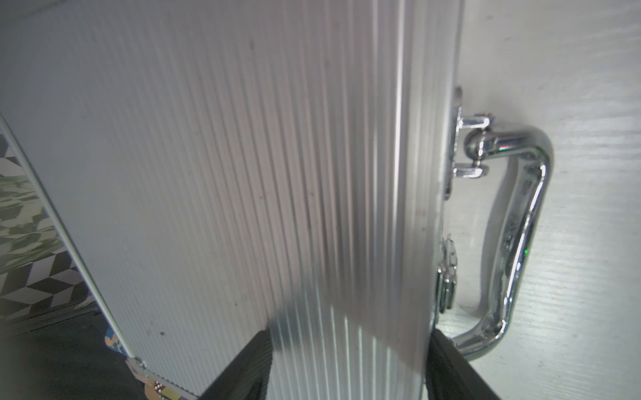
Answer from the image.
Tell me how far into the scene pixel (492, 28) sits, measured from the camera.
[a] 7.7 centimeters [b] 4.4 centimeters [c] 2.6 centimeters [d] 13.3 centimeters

a

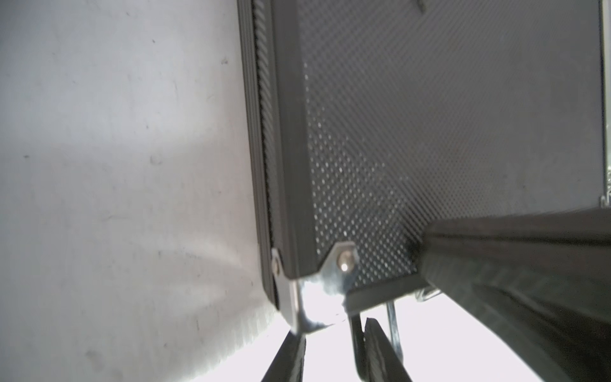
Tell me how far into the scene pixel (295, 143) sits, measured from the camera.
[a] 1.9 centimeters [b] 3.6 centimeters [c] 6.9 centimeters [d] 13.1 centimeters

c

